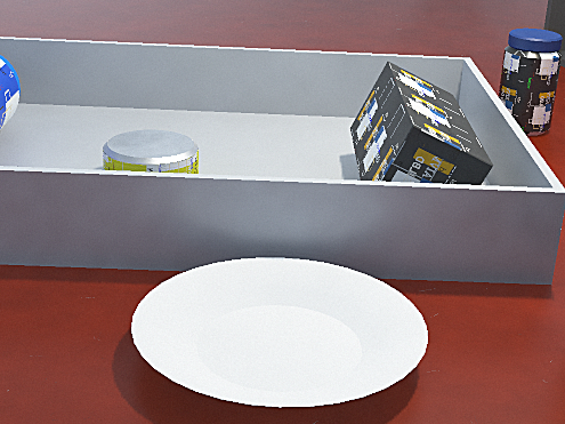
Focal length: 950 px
the box located at (416, 134) depth value: 734 millimetres
point (538, 12) or the jar located at (531, 78) farther away: Point (538, 12)
3D dist the can located at (151, 152) to the box located at (416, 134): 241 millimetres
farther one between point (329, 301) and the can located at (151, 152): The can located at (151, 152)
point (132, 213) depth: 695 millimetres
measured depth of point (382, 393): 574 millimetres
